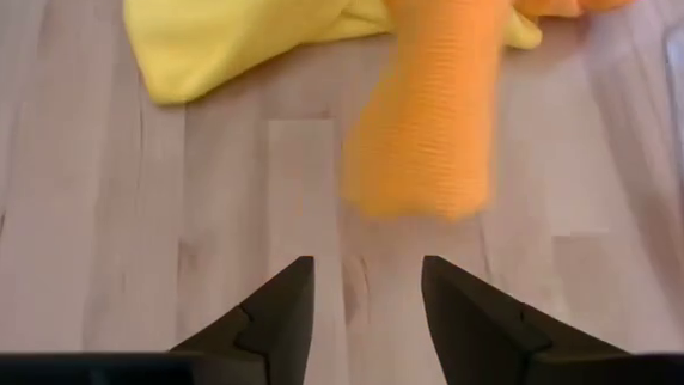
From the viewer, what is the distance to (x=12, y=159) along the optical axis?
0.223 m

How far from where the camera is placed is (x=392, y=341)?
22.0cm

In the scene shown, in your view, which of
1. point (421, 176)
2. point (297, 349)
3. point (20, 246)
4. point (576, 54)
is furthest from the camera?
point (576, 54)

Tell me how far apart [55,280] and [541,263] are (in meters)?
0.288

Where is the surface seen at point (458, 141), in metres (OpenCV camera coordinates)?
(0.043, -0.019, 0.143)

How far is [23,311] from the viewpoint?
0.198 m

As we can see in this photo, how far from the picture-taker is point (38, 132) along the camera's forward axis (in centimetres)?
23.1

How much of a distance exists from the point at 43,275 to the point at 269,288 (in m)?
0.193

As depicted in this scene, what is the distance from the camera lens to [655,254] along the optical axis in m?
0.264

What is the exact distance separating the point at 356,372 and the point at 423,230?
9.4cm

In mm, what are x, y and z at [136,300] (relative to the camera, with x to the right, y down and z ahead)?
(-112, 59, 208)

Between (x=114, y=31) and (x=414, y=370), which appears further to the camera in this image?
(x=114, y=31)

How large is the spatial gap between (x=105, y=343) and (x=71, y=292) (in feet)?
0.112

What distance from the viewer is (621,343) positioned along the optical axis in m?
0.239

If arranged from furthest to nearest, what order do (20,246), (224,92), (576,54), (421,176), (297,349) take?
1. (576,54)
2. (224,92)
3. (20,246)
4. (421,176)
5. (297,349)

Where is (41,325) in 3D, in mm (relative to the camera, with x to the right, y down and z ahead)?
(-157, 70, 197)

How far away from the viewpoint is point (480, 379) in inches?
2.90

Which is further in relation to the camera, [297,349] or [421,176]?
[421,176]

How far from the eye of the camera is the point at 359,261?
0.763 ft

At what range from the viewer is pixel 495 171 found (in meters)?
0.267

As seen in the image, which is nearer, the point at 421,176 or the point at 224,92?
the point at 421,176

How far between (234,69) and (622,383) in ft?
0.833

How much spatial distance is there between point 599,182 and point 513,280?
0.343 feet
